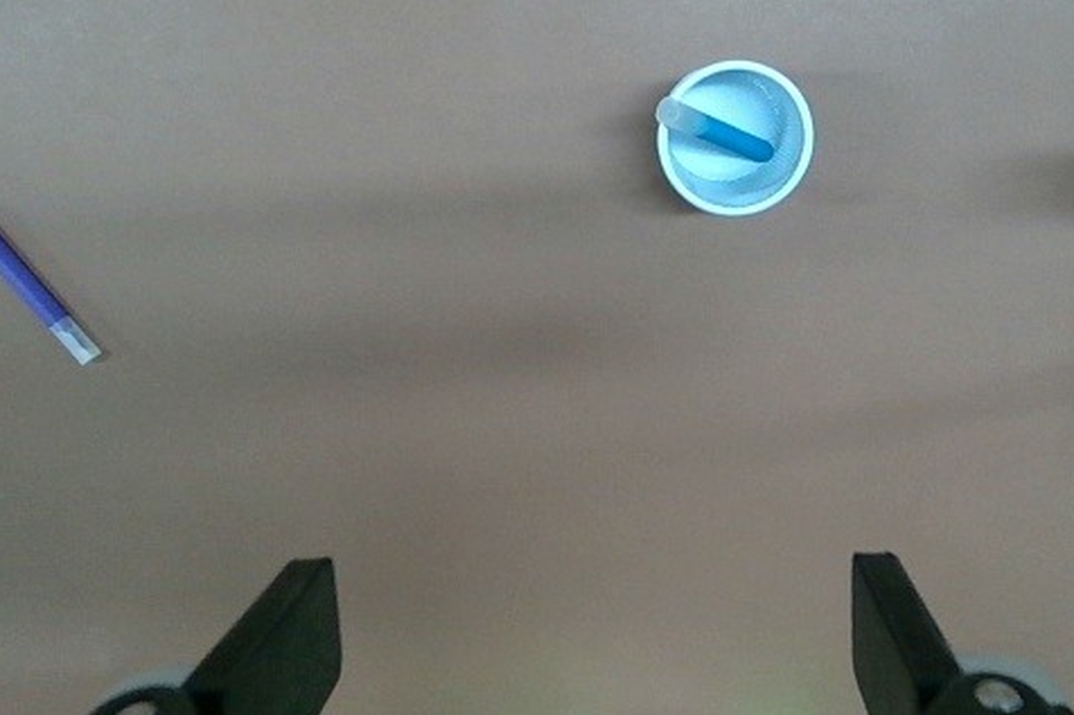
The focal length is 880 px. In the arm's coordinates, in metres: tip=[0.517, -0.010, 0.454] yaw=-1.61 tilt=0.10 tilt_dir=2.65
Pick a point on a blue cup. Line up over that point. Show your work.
Blue cup: at (797, 159)
Spot straight below the gripper: (659, 203)
Error right in the picture ≈ 0.083 m
Error up in the picture ≈ 0.040 m
Picture right, in the arm's axes = (cos(yaw), sin(yaw)) = (cos(-1.61), sin(-1.61)) = (-0.039, -0.999)
Picture up, in the arm's axes = (-sin(yaw), cos(yaw)) = (0.999, -0.039)
Move = error right * picture right + error up * picture up = 0.083 * (-0.039, -0.999) + 0.040 * (0.999, -0.039) = (0.037, -0.084) m
Goal = tip + move = (0.517, -0.010) + (0.037, -0.084) = (0.554, -0.094) m
Length of the move = sqrt(0.037^2 + (-0.084)^2) = 0.092 m
Already lined up (within 0.02 m)? 0.092 >= 0.02, so no
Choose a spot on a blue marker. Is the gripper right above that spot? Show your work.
Blue marker: at (727, 131)
Spot straight below the gripper: (659, 203)
Error right in the picture ≈ 0.044 m
Error up in the picture ≈ 0.054 m
Picture right, in the arm's axes = (cos(yaw), sin(yaw)) = (cos(-1.61), sin(-1.61)) = (-0.039, -0.999)
Picture up, in the arm's axes = (-sin(yaw), cos(yaw)) = (0.999, -0.039)
Move = error right * picture right + error up * picture up = 0.044 * (-0.039, -0.999) + 0.054 * (0.999, -0.039) = (0.052, -0.046) m
Goal = tip + move = (0.517, -0.010) + (0.052, -0.046) = (0.569, -0.056) m
Length of the move = sqrt(0.052^2 + (-0.046)^2) = 0.069 m
Lined up (within 0.02 m)? 0.069 >= 0.02, so no
